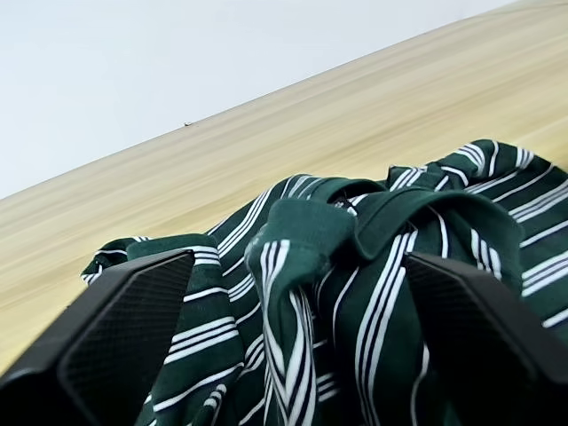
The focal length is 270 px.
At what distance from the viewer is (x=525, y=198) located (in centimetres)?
16.5

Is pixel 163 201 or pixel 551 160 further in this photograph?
pixel 163 201

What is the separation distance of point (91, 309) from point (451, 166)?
21.0 cm

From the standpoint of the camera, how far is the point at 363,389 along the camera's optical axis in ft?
0.353

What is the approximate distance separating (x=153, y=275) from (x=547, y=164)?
0.780 ft

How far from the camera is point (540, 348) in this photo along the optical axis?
1.91 inches

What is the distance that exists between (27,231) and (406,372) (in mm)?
514

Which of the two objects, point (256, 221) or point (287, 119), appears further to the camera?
point (287, 119)

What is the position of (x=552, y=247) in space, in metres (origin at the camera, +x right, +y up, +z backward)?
(0.135, -0.009, -0.136)

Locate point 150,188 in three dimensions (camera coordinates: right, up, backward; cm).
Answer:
(-19.8, 5.9, -38.6)

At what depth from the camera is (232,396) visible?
12.4 cm

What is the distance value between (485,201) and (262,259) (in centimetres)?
11.9

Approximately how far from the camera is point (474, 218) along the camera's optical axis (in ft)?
0.459

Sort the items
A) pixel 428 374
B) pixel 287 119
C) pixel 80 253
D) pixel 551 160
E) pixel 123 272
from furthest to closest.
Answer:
1. pixel 287 119
2. pixel 80 253
3. pixel 551 160
4. pixel 428 374
5. pixel 123 272

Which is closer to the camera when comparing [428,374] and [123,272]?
[123,272]

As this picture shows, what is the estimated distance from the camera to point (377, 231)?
13.5 cm

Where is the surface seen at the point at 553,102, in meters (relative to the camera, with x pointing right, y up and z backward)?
(0.268, 0.129, -0.266)

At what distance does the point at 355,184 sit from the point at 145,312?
0.449ft

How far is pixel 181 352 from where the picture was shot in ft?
0.441

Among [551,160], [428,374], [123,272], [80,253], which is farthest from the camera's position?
[80,253]

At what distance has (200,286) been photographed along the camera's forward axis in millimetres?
161

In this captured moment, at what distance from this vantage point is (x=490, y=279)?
0.066 metres

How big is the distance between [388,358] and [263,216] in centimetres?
14.0
